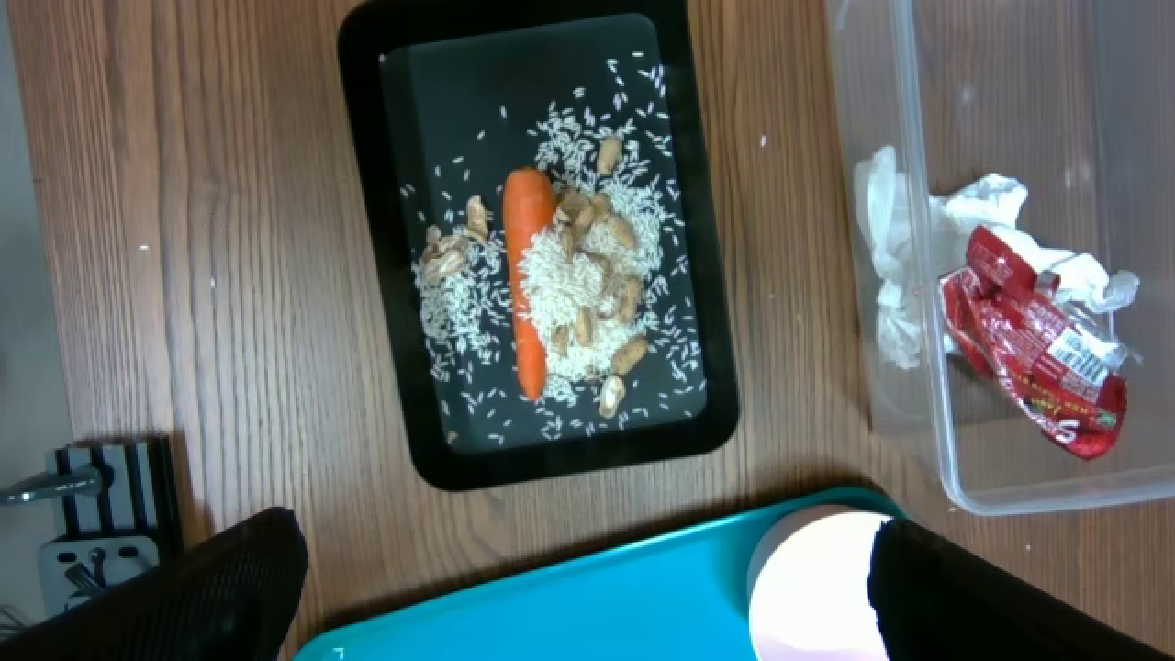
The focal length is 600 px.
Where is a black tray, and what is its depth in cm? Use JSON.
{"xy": [430, 90], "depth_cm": 35.0}
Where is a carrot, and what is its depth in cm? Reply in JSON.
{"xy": [527, 201], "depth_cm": 33.0}
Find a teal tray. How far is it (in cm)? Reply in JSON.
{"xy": [647, 599], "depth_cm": 38.0}
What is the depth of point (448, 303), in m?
0.362
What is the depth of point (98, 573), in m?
0.346
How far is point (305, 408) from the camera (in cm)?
36.8
